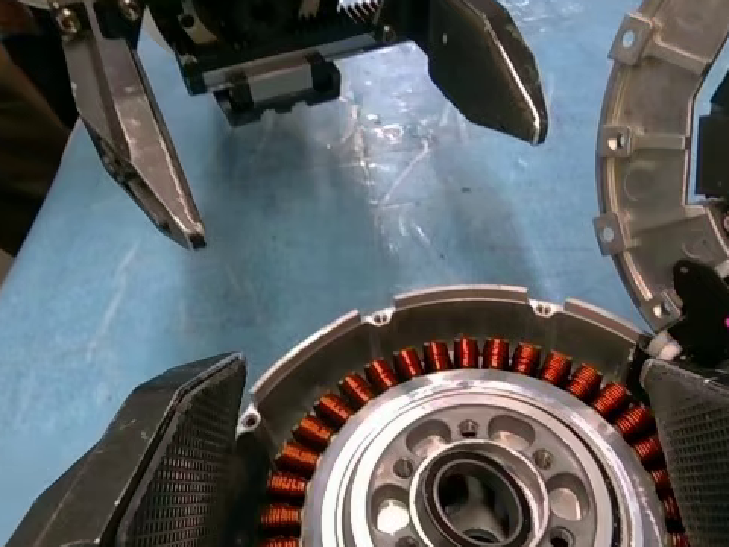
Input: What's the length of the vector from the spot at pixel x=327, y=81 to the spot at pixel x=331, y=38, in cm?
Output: 1.3 cm.
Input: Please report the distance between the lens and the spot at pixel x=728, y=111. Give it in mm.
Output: 101 mm.
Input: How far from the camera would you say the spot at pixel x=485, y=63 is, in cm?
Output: 14.5 cm.
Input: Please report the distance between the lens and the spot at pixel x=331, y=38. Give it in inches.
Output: 7.0 in.
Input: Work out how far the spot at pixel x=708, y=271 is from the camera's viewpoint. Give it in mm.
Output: 101 mm.
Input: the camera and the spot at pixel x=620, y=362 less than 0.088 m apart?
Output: No.
